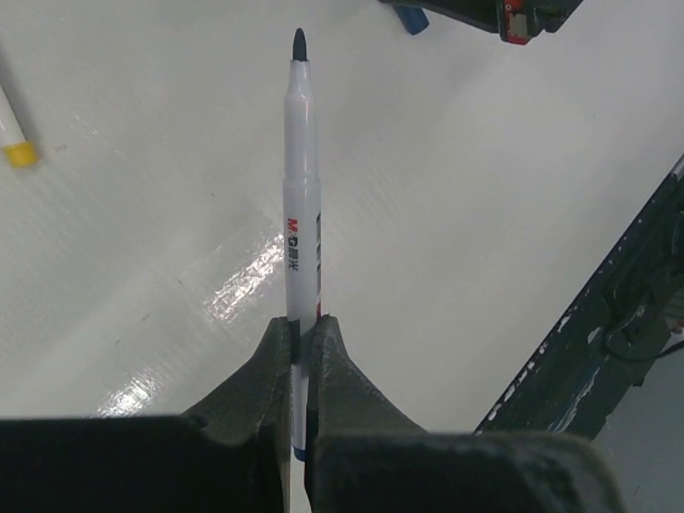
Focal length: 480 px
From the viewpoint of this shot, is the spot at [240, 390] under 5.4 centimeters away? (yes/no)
no
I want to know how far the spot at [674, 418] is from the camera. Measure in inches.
18.6 inches
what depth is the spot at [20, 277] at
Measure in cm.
17.7 centimeters
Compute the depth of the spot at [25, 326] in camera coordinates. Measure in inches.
7.1 inches
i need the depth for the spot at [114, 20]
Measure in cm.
18.1 centimeters
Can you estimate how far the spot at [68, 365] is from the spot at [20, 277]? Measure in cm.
4.0 centimeters
